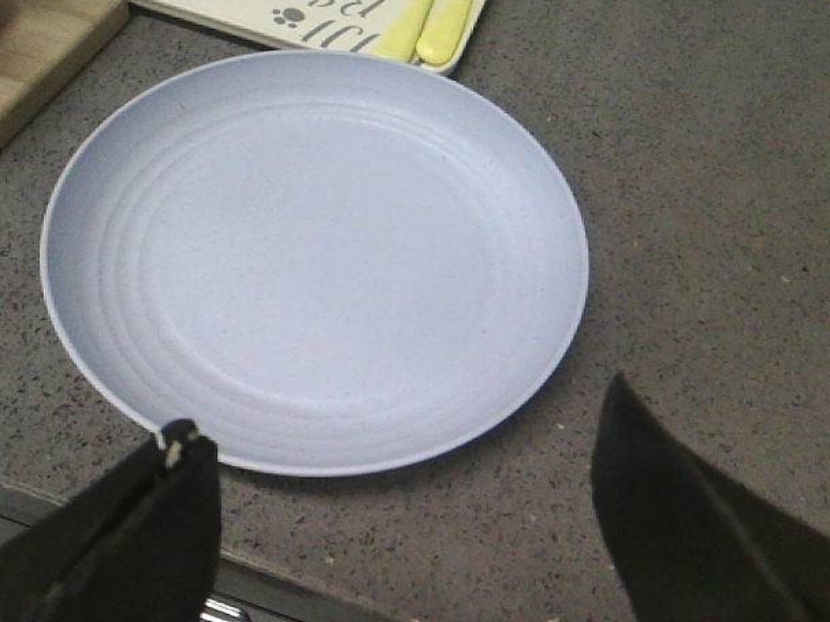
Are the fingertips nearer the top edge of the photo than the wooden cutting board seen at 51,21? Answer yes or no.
No.
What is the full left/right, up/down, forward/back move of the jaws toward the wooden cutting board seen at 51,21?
It's 18.9 cm to the left, 7.2 cm up and 29.8 cm forward.
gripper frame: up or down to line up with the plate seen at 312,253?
For pointing at the plate seen at 312,253, the required vertical shift in the tool frame is down.
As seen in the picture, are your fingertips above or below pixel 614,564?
The fingertips appear above pixel 614,564 in the picture.
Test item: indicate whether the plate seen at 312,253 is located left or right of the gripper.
Left, I think.
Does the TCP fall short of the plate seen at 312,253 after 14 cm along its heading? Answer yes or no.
Yes.
